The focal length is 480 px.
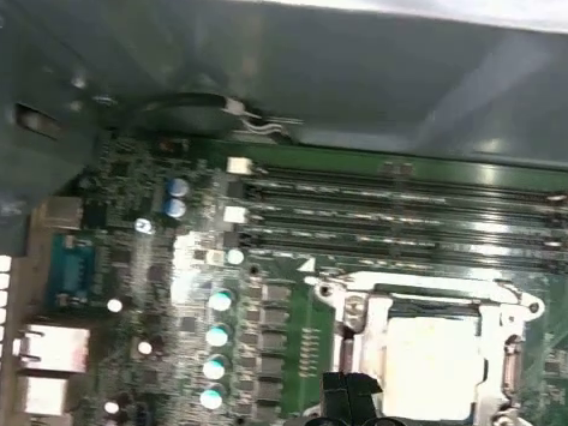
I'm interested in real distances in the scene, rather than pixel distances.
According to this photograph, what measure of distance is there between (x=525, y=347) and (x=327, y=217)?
107 mm

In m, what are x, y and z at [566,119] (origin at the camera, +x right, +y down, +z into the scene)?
(0.086, -0.029, 0.140)

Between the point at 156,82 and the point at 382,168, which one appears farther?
the point at 382,168

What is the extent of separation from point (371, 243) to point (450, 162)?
5.1cm

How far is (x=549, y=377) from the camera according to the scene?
20.5cm

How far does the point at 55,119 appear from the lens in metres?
0.143

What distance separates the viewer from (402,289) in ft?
0.679

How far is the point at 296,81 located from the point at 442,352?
13.1cm

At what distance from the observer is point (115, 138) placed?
21.6cm

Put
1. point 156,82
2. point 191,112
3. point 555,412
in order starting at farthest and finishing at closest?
point 555,412
point 191,112
point 156,82

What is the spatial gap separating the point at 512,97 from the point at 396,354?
119mm

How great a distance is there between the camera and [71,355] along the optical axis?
183 millimetres

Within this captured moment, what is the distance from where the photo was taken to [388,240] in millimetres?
209

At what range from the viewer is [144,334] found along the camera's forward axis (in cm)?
21.0

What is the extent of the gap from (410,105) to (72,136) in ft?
0.352

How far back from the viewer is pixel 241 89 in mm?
155

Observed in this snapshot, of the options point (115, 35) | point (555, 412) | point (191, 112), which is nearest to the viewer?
point (115, 35)

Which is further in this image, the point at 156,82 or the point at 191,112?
the point at 191,112

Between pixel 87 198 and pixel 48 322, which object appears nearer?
pixel 48 322

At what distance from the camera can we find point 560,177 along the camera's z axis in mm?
207

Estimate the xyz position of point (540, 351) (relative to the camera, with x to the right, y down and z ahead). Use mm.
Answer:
(116, 62, 206)

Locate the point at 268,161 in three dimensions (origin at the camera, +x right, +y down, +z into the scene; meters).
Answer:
(-0.007, -0.023, 0.211)
